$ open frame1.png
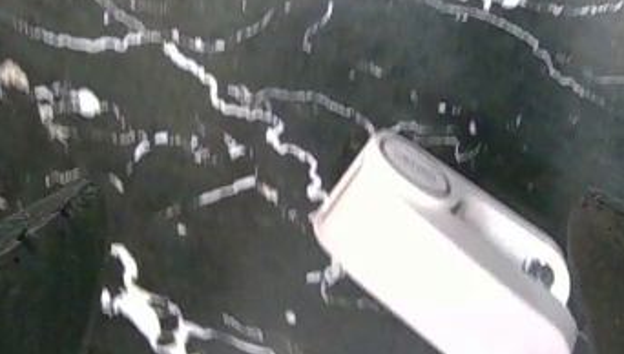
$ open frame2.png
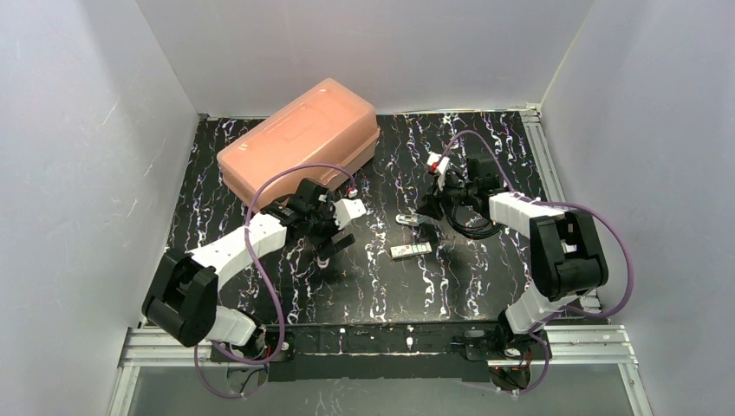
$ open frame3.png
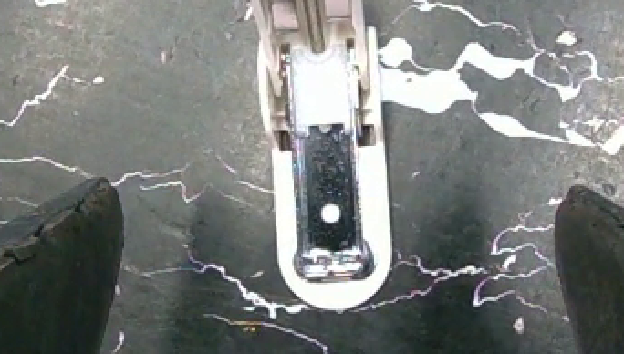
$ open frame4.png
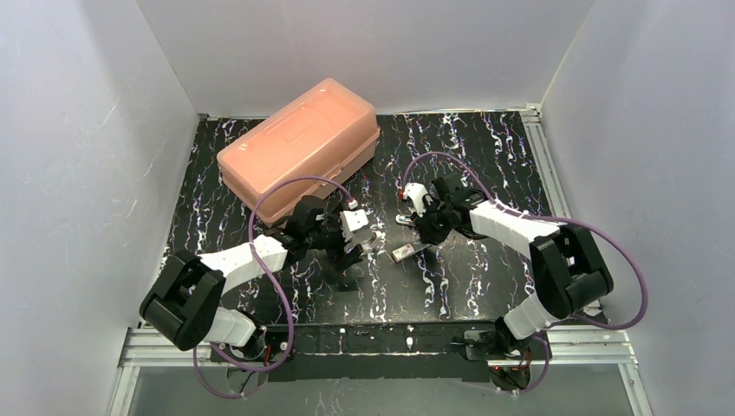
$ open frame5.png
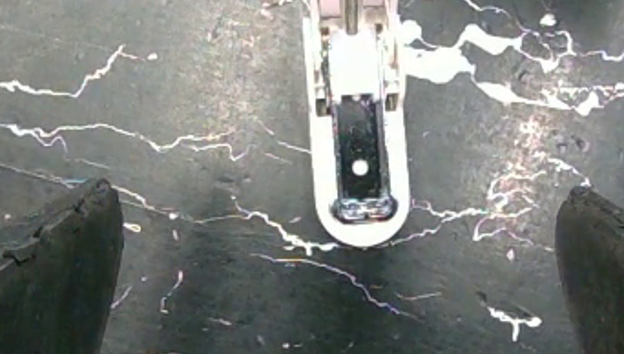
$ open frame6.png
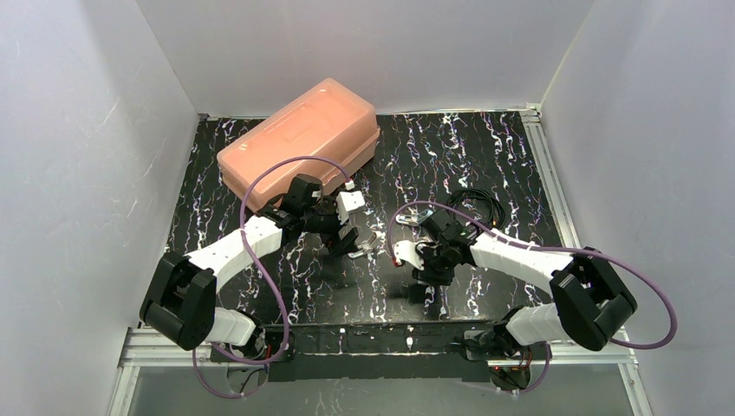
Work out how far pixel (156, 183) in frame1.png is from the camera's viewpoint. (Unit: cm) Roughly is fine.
Pixel (156, 183) in frame1.png sits about 22 cm away.

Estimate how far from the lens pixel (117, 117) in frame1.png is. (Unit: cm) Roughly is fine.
I'd estimate 22 cm.

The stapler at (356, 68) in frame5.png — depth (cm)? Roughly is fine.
Estimated at 22 cm.

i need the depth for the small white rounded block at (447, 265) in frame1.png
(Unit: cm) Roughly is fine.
The depth is 17 cm.

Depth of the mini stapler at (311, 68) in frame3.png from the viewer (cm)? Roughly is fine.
Roughly 18 cm from the viewpoint.

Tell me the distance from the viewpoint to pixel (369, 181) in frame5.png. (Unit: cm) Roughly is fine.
I'd say 23 cm.

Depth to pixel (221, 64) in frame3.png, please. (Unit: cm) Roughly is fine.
About 20 cm.

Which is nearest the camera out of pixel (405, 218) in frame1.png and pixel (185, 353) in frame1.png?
Pixel (405, 218) in frame1.png, by the look of it.

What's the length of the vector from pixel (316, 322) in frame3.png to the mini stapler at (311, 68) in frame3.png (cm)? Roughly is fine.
Just about 6 cm.

